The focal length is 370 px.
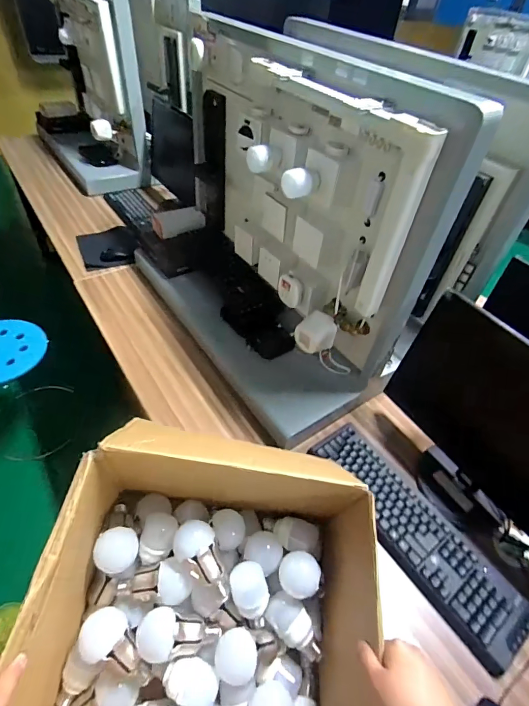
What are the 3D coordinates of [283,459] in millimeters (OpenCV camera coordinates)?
(31, 175, 621)

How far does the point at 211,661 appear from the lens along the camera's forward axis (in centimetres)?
51.4

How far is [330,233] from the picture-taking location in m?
0.869

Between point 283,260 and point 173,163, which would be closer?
point 283,260

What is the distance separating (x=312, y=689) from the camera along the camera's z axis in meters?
0.551

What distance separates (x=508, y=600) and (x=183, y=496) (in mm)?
618

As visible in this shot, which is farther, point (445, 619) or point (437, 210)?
point (445, 619)

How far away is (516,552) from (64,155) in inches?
88.31

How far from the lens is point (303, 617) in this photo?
0.539 metres

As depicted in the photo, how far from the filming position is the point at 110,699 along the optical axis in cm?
49.5

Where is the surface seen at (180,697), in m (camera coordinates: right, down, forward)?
(-0.106, 0.439, 0.486)

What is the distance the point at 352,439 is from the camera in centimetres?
88.4

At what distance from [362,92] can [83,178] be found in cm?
145.3

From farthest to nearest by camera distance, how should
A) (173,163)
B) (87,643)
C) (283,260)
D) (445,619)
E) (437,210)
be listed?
1. (173,163)
2. (283,260)
3. (445,619)
4. (437,210)
5. (87,643)

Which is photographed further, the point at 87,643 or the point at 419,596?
the point at 419,596

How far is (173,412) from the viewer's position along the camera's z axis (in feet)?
2.994

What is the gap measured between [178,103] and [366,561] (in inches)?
79.23

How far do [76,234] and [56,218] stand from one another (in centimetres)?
13.1

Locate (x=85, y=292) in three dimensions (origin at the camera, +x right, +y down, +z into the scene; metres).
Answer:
(-0.563, -0.190, 1.187)

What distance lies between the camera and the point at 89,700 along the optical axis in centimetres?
49.2

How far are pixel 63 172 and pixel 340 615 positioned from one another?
1.939 meters

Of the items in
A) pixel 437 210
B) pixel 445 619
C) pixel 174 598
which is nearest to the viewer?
pixel 174 598

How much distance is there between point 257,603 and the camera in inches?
20.34
